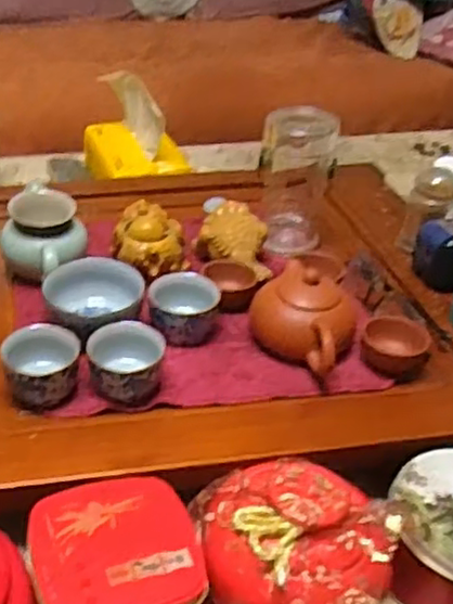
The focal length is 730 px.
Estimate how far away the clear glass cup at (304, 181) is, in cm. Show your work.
Edge pixels: (305, 106), (280, 256)
True span ≈ 14.6 cm
Apparent span = √((305 − 280)² + (256 − 106)²) = 152 px
Depth = focal length × true span ÷ apparent span = 730 × 14.6 ÷ 152 = 70.1 cm
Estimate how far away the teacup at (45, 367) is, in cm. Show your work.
Edge pixels: (39, 323), (39, 411)
True span ≈ 6.5 cm
Apparent span = 411 − 323 = 88 px
Depth = focal length × true span ÷ apparent span = 730 × 6.5 ÷ 88 = 53.9 cm
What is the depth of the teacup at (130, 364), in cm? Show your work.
Edge pixels: (125, 320), (125, 408)
True span ≈ 6.4 cm
Apparent span = 408 − 320 = 88 px
Depth = focal length × true span ÷ apparent span = 730 × 6.4 ÷ 88 = 53.1 cm
